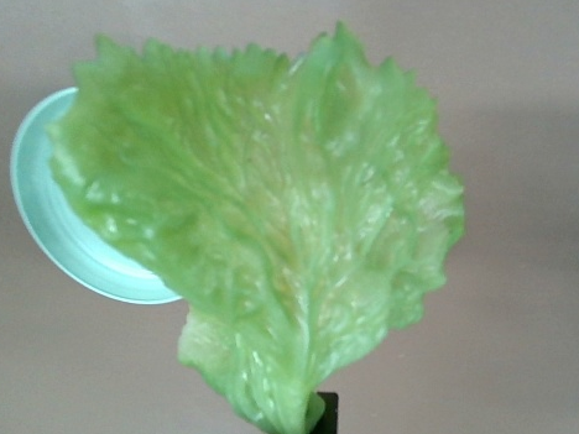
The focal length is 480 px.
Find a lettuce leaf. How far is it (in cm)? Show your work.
Position in the image: (283, 188)
Edge pixels: (163, 280), (368, 62)
Size in the image = sqrt((368 - 163)^2 + (280 - 62)^2) = 299 px
Real size: about 7.7 cm
Depth = focal length * real size / size in the image = 480 * 7.7 / 299 = 12.4 cm
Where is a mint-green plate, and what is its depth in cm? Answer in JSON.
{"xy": [72, 245], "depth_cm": 44.9}
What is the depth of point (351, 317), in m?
0.130
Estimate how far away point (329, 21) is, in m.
0.356
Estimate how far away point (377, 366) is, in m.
0.481
